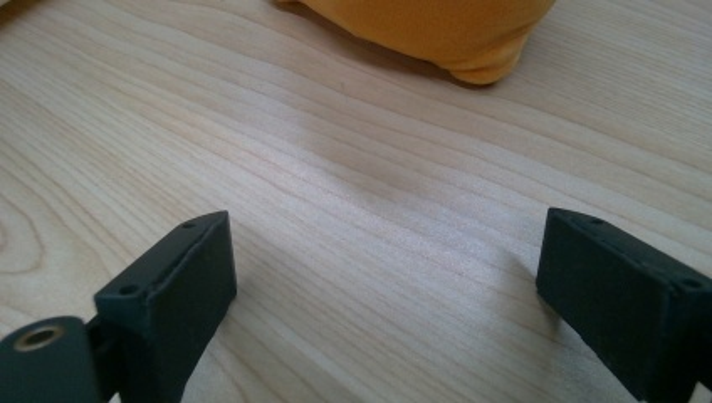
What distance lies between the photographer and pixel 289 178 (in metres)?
0.119

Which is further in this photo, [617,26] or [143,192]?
[617,26]

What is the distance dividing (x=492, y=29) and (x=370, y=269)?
82 mm

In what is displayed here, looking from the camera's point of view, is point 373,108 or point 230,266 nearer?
point 230,266

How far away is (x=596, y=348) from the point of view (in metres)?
0.070

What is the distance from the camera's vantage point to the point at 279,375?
92 mm

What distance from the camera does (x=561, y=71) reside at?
143mm

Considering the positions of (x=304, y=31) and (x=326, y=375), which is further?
(x=304, y=31)

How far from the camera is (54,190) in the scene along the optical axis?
0.117 meters

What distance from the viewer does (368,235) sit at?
0.110 meters

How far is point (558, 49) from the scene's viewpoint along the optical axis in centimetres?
14.9

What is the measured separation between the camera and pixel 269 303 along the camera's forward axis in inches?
3.95

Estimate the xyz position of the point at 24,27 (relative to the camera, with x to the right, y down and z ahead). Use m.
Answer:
(-0.141, -0.074, 0.156)

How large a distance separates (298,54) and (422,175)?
73mm

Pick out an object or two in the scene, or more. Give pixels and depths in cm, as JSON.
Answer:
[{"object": "orange toy", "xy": [437, 27], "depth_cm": 11.4}, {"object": "counter", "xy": [353, 168], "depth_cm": 12.1}]

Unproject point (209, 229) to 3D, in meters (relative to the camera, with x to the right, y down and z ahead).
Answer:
(-0.030, 0.006, 0.075)

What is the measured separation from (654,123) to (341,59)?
118mm

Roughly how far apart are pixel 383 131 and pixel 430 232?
4.1cm
